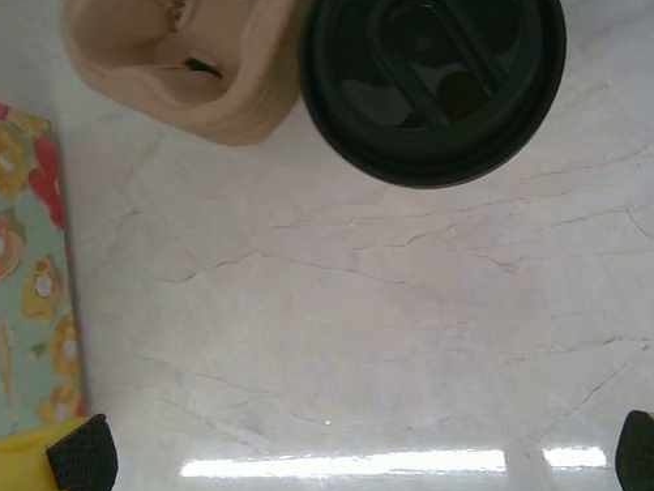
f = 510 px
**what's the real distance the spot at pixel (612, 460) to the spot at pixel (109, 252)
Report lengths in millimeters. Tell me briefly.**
Between the spot at pixel (612, 460) and the spot at pixel (109, 252), the distance is 316 millimeters.

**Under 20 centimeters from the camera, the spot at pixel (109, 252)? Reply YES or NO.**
NO.

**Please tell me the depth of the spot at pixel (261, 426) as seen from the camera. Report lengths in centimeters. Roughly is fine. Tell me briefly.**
The depth of the spot at pixel (261, 426) is 31 centimeters.

